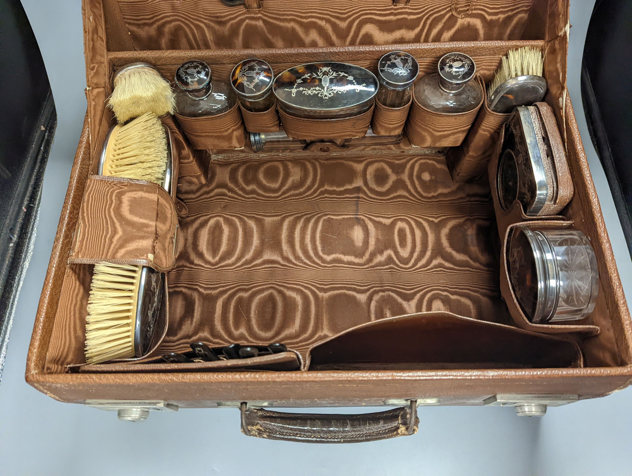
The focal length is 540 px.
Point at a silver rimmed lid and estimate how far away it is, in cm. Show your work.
Position in the image: (532, 167)
Edge pixels: (526, 106), (537, 213)
Apparent span = sqrt((537 - 526)^2 + (213 - 106)^2) = 108 px
Real span ≈ 9.0 cm
Depth = focal length * real span / apparent span = 540 * 9.0 / 108 = 45.0 cm
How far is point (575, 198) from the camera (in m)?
0.450
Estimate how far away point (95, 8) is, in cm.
46.4
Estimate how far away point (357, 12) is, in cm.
50.4
